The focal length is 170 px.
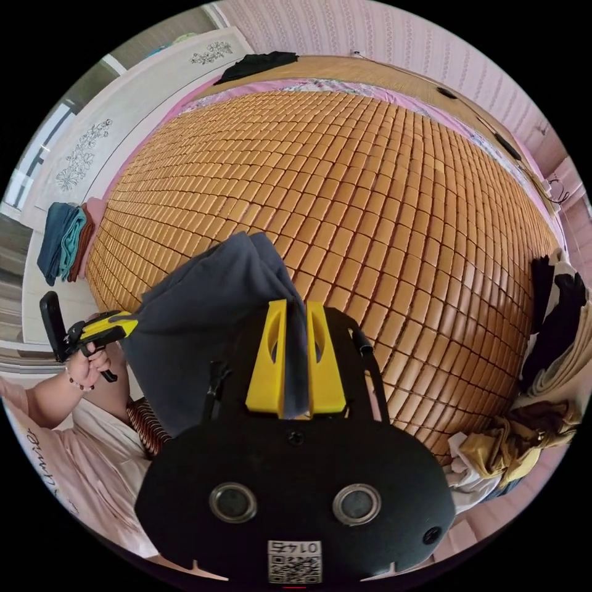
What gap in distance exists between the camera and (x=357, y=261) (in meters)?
0.21

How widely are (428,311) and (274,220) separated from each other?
9.73 inches

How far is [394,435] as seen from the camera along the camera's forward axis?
0.04m

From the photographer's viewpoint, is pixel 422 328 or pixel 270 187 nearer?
pixel 422 328

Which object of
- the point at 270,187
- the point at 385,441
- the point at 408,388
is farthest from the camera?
the point at 270,187

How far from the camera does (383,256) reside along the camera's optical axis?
204 millimetres

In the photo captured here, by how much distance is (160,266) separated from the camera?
262 mm

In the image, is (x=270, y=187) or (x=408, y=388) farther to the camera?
(x=270, y=187)

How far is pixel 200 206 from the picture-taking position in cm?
26.6

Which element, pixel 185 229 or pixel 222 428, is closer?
pixel 222 428

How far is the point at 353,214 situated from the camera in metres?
0.22

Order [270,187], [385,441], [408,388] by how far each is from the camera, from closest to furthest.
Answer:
[385,441] → [408,388] → [270,187]

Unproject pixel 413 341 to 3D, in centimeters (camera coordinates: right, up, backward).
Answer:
(14.8, -4.8, -18.2)

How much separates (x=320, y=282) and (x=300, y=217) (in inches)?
4.04

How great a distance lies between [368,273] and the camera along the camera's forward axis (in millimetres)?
205

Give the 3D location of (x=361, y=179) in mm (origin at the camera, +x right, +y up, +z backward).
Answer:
(108, 196, -222)

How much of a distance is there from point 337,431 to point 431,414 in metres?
0.24

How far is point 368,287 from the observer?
0.20 metres

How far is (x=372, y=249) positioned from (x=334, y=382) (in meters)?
0.20

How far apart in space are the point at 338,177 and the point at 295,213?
0.319 ft

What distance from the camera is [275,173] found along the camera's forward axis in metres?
0.25

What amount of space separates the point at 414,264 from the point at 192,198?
40.3 cm

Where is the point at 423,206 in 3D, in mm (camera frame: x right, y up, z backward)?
(201, 149, -198)
